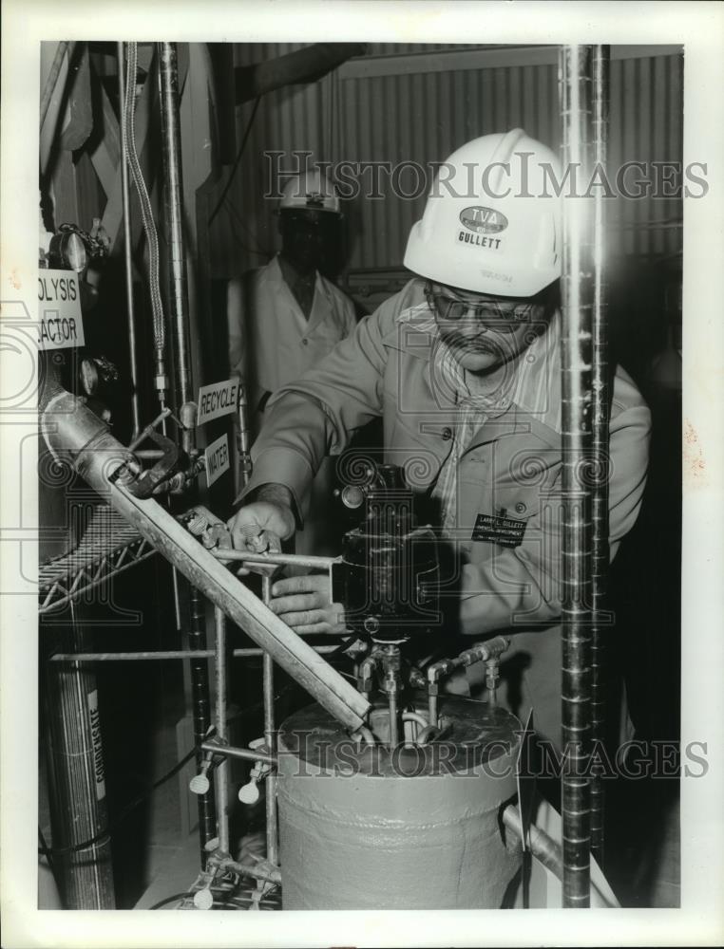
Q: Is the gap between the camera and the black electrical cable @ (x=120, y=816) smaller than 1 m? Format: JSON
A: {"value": false}
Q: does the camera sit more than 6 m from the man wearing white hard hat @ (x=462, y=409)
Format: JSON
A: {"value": false}
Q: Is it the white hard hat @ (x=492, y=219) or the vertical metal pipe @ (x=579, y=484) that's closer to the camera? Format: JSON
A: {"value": "vertical metal pipe"}
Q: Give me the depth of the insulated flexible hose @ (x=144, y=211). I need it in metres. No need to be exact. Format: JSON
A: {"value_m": 2.1}
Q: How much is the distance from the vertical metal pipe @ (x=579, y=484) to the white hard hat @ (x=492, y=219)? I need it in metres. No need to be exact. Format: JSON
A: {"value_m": 0.6}
